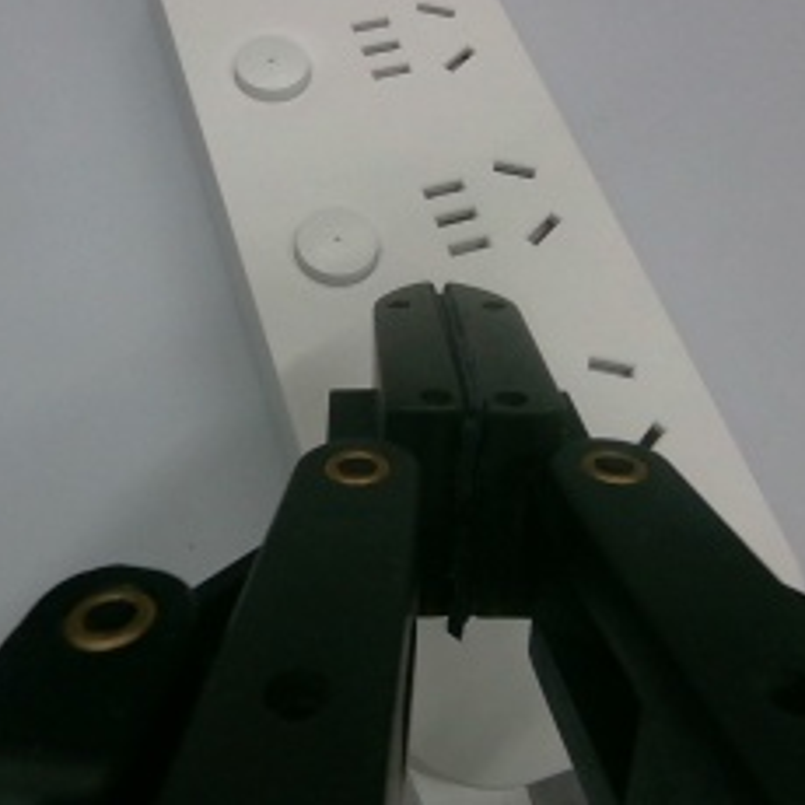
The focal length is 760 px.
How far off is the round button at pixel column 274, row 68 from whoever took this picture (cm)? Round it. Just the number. 15
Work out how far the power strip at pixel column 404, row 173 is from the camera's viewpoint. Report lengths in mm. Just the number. 143
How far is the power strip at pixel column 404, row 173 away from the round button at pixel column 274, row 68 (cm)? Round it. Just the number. 3
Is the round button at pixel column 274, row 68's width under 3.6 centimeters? yes
